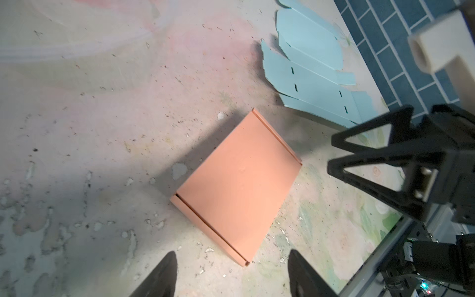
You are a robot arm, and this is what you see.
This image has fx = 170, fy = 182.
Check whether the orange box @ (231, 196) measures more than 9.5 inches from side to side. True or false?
false
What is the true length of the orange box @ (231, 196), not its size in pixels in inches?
about 6.0 inches
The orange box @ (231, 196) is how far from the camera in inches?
about 7.2 inches
